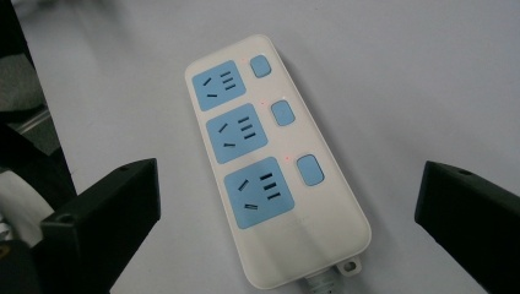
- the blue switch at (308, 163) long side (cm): 1.8
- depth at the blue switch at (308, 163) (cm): 15.4
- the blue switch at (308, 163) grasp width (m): 0.011
